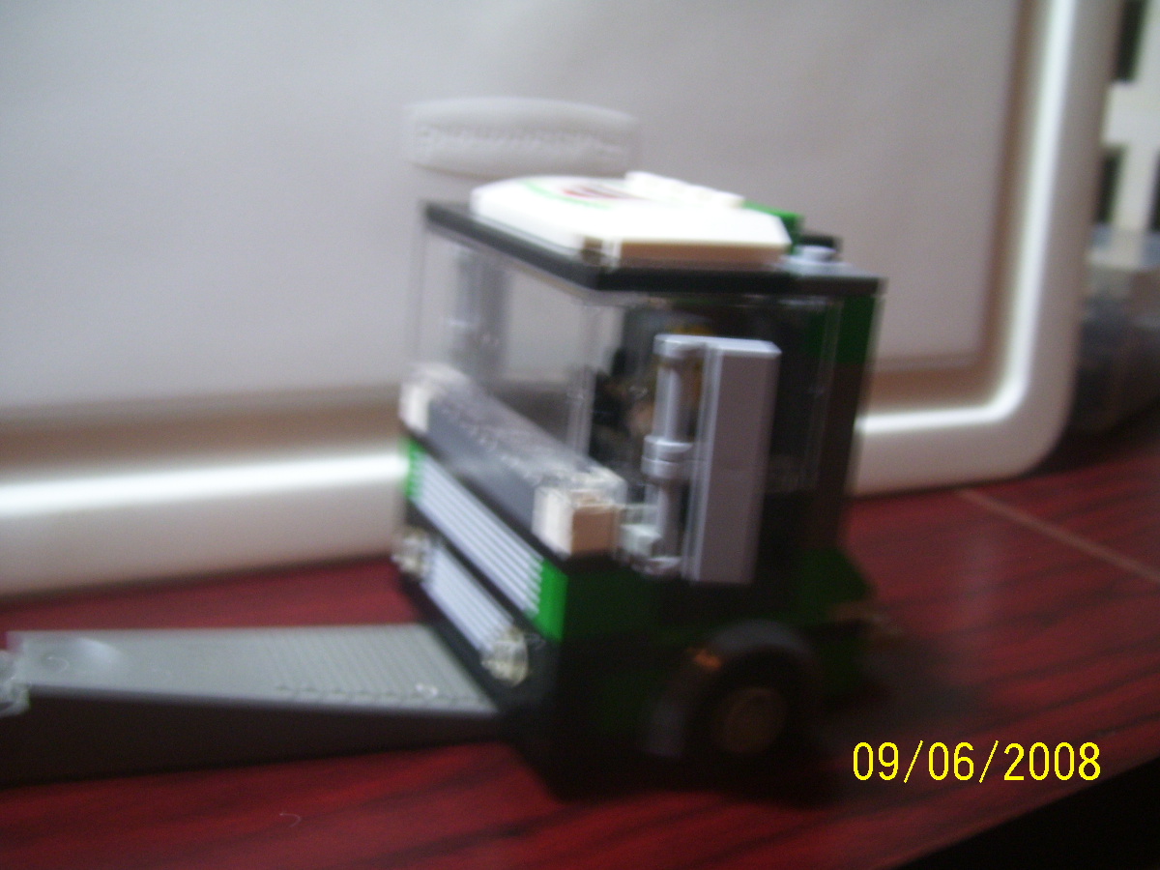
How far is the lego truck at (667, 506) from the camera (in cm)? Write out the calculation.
Edge pixels: (637, 176), (637, 753)
Real span ≈ 9.1 cm
Apparent span = 753 - 176 = 577 px
Focal length ≈ 1240 px
Distance from the camera = focal length * real span / apparent span = 1240 * 9.1 / 577 = 19.6 cm
